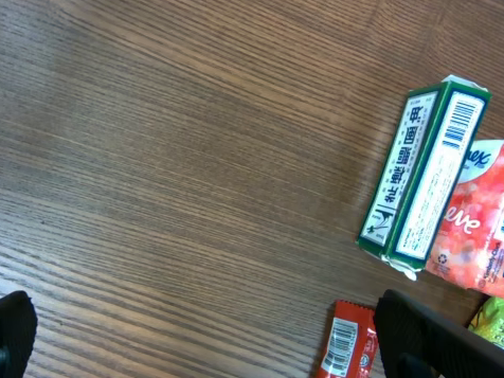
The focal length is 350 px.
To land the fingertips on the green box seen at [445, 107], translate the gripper 0.12 m right, 0.03 m up and 0.10 m forward.
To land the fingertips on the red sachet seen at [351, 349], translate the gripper 0.09 m right, 0.10 m down and 0.07 m forward.
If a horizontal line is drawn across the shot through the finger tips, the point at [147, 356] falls below it.
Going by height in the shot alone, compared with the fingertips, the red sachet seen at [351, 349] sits lower.
